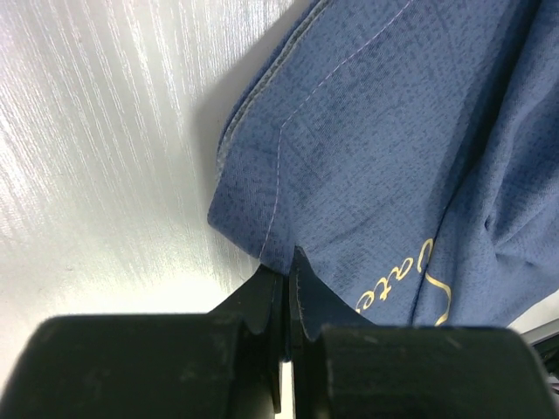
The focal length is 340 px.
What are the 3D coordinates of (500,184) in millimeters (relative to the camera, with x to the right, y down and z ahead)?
(107, -13, 166)

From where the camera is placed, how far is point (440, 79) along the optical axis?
12.9 cm

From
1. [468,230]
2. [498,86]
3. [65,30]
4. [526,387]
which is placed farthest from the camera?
[468,230]

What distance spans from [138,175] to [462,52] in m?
0.12

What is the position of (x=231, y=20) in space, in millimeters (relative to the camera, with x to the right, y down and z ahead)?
(-14, -50, 89)

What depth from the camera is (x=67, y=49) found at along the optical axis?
0.262 feet

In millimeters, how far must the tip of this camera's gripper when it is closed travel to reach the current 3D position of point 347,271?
37

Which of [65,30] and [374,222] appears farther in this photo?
[374,222]

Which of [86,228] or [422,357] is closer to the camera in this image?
[422,357]

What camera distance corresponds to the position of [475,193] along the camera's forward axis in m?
0.17

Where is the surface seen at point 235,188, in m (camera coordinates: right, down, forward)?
(-0.016, -0.007, 0.112)

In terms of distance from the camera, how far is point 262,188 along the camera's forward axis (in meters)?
0.12

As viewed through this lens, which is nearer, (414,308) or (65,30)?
(65,30)

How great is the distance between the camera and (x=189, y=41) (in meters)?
0.09

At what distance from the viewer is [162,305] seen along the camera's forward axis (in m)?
0.14

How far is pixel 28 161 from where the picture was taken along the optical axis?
0.295 ft

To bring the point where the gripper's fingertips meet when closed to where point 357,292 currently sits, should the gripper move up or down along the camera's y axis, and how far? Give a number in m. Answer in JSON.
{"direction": "down", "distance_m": 0.025}

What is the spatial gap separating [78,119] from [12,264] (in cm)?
5.3

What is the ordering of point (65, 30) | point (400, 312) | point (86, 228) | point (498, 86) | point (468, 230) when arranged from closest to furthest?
point (65, 30) → point (86, 228) → point (498, 86) → point (468, 230) → point (400, 312)

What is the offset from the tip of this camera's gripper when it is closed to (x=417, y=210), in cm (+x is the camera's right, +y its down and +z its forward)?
(6.5, -1.9, 1.9)

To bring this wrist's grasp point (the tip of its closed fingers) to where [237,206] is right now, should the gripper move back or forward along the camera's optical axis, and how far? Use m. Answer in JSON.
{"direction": "back", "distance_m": 0.035}

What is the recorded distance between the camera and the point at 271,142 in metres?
0.11

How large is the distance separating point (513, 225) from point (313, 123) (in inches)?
5.57

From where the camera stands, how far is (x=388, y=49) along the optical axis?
4.45 inches

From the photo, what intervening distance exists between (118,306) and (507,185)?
198 millimetres

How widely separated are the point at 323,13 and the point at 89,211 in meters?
0.09
